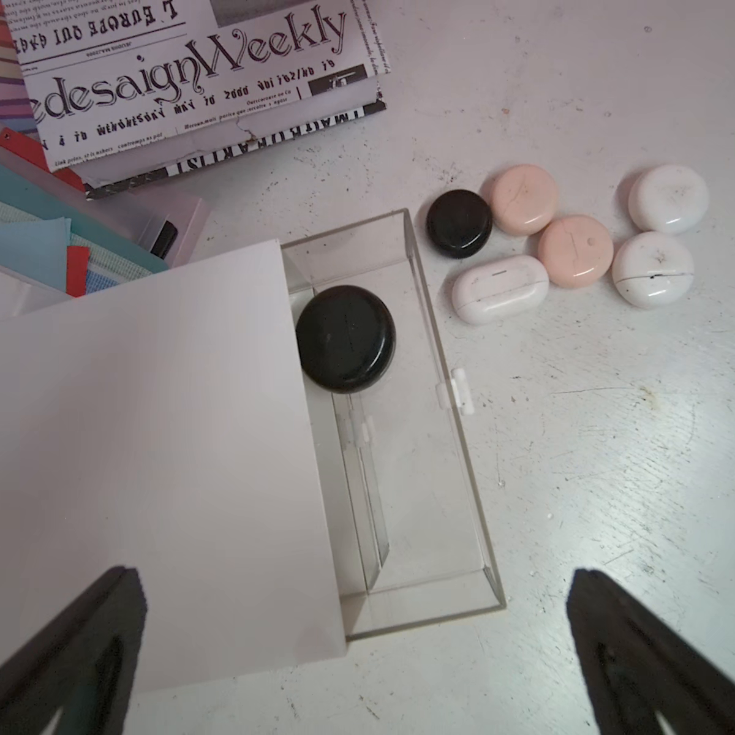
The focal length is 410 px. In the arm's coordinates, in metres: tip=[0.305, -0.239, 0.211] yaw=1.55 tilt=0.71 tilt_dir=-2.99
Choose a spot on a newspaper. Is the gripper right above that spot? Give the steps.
Newspaper: pixel (198, 82)
Where the gripper would land: (415, 504)
Error right in the image ≈ -0.146 m
Error up in the image ≈ 0.278 m
Image right, in the arm's axes = (cos(yaw), sin(yaw)) = (cos(1.55), sin(1.55)) = (0.021, 1.000)
Image up, in the arm's axes = (-sin(yaw), cos(yaw)) = (-1.000, 0.021)
Move = error right · image right + error up · image up = -0.146 · (0.021, 1.000) + 0.278 · (-1.000, 0.021) = (-0.281, -0.140) m
Goal = tip + move = (0.305, -0.239) + (-0.281, -0.140) = (0.024, -0.379) m
Length of the move = √((-0.281)² + (-0.140)²) = 0.314 m
Lined up (within 0.02 m)? 0.314 ≥ 0.02, so no
